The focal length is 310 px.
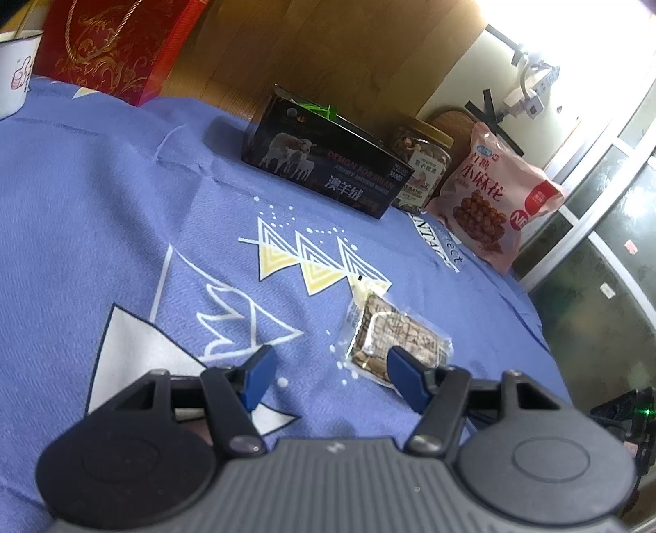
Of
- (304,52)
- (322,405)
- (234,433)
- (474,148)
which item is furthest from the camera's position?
(474,148)

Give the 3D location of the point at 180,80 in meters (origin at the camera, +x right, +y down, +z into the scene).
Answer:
(-0.235, -0.307, 0.350)

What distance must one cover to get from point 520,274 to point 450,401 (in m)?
0.741

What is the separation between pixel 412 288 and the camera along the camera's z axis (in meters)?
0.305

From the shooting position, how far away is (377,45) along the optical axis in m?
0.377

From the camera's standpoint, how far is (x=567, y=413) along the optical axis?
57 mm

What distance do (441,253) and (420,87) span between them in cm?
30.0

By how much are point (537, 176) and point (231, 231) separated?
1.848 feet

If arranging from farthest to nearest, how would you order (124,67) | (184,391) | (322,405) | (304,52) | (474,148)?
(474,148), (304,52), (124,67), (322,405), (184,391)

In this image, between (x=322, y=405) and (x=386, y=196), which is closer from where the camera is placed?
(x=322, y=405)

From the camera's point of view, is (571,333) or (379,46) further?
(571,333)

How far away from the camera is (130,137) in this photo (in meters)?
0.210

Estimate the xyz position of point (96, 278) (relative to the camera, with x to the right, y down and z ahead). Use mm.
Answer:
(-121, -2, 121)

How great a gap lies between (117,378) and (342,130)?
0.308 m

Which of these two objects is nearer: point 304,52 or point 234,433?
point 234,433

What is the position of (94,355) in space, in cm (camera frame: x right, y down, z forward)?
(-10.3, 3.2, 9.9)

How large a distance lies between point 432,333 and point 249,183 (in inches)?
8.28

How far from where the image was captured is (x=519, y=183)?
1.598 feet

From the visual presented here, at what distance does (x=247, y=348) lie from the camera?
6.04 inches

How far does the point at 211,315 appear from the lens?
152 mm

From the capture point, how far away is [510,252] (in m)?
0.541

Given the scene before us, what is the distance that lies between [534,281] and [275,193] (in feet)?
2.093

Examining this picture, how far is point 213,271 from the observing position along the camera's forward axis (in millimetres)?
174
